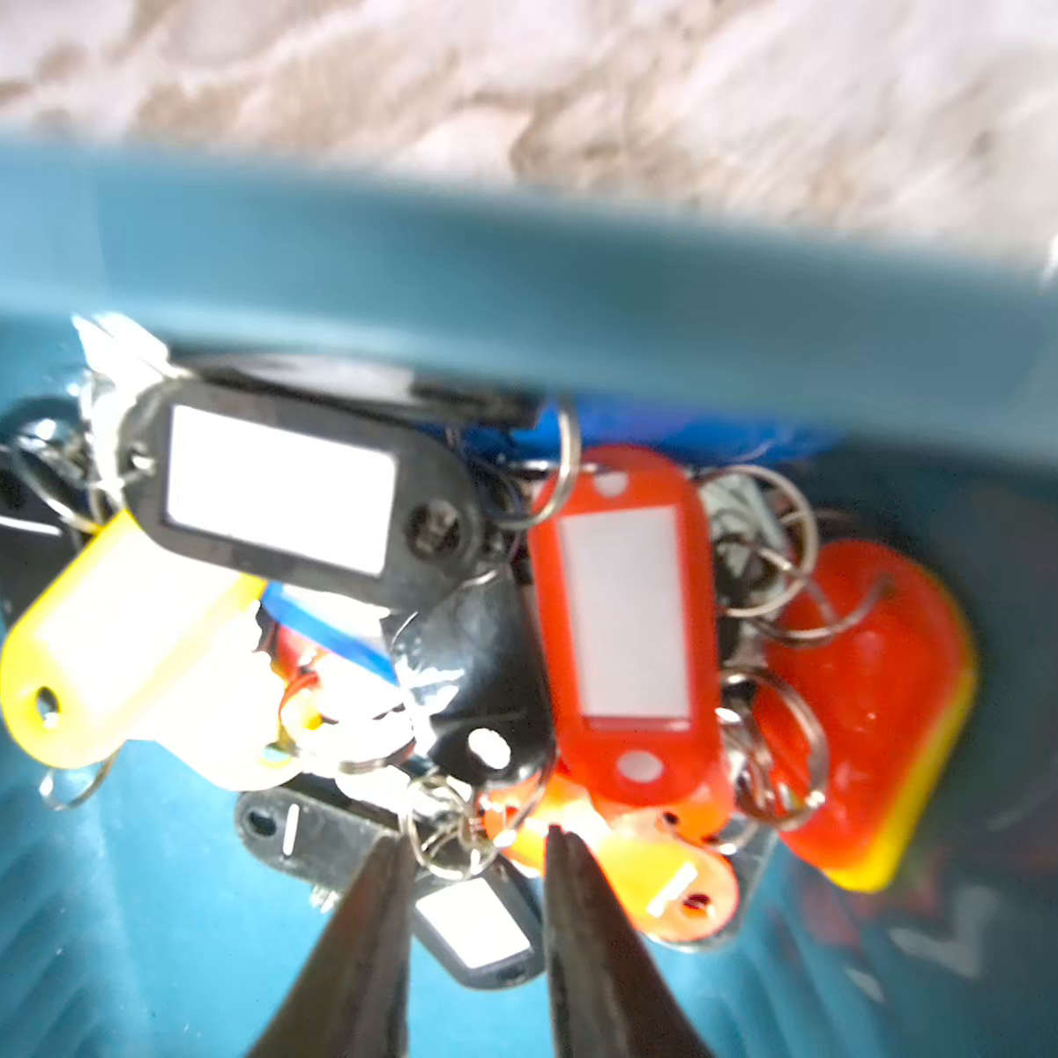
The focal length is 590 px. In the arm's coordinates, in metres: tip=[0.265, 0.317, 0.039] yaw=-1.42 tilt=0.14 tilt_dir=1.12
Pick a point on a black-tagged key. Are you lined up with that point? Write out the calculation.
Black-tagged key: pixel (290, 490)
Spot straight below the gripper: (486, 843)
Error right in the image: about -0.024 m
Error up in the image: about 0.059 m
Image right, in the arm's axes = (cos(yaw), sin(yaw)) = (cos(-1.42), sin(-1.42)) = (0.150, -0.989)
Image up, in the arm's axes = (-sin(yaw), cos(yaw)) = (0.989, 0.150)
Move = error right * image right + error up * image up = -0.024 * (0.150, -0.989) + 0.059 * (0.989, 0.150) = (0.055, 0.033) m
New position = tip + move = (0.265, 0.317) + (0.055, 0.033) = (0.320, 0.350) m
Length of the move = sqrt(0.055^2 + 0.033^2) = 0.064 m
Lined up (within 0.02 m)? 0.064 >= 0.02, so no
